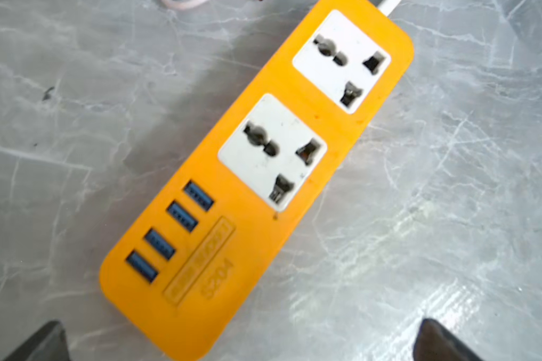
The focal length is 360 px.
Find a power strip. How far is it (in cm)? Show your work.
Position in the image: (185, 265)
Edges: (138, 327), (388, 19)
Apparent span = √((388 - 138)² + (327 - 19)²) = 397 px
Actual span ≈ 16.0 cm
Depth = focal length · actual span / apparent span = 360 · 16.0 / 397 = 14.5 cm
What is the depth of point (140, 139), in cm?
16.9
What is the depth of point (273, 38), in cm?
18.8
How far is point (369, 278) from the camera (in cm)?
16.8
